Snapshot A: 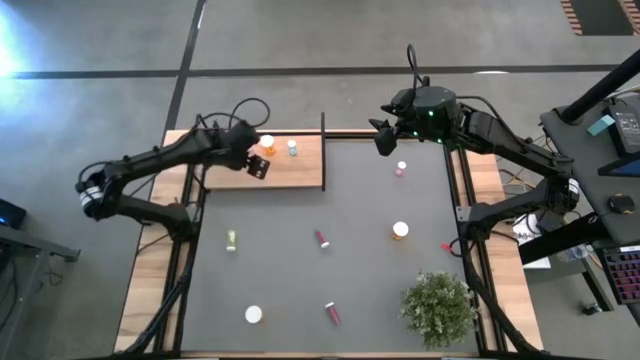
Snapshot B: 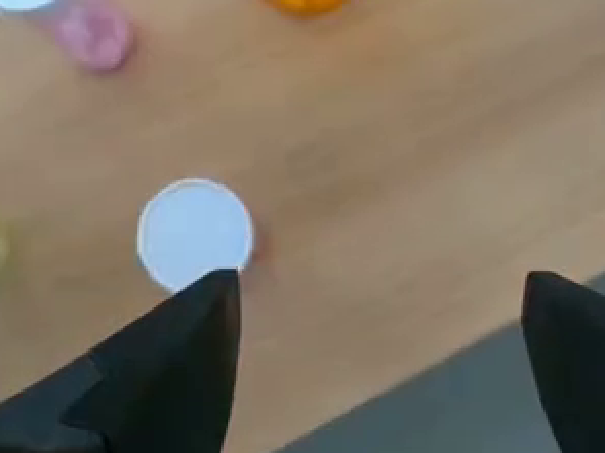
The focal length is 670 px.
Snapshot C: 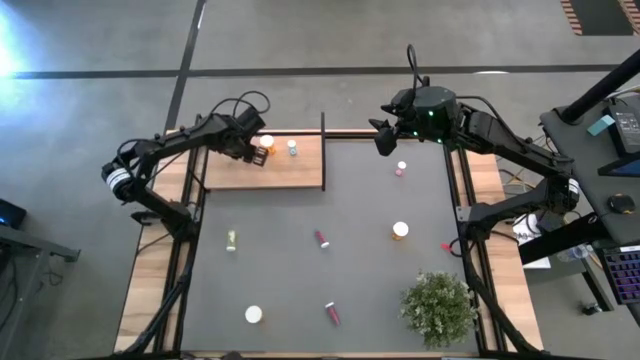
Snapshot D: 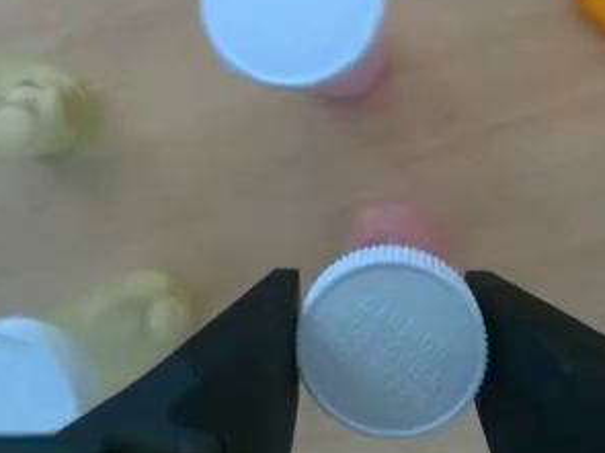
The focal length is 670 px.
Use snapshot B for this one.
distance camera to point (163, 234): 15.5 cm
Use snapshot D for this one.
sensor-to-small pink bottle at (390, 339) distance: 9.4 cm
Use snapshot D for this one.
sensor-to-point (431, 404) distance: 9.4 cm
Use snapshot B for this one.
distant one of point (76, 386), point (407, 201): point (407, 201)
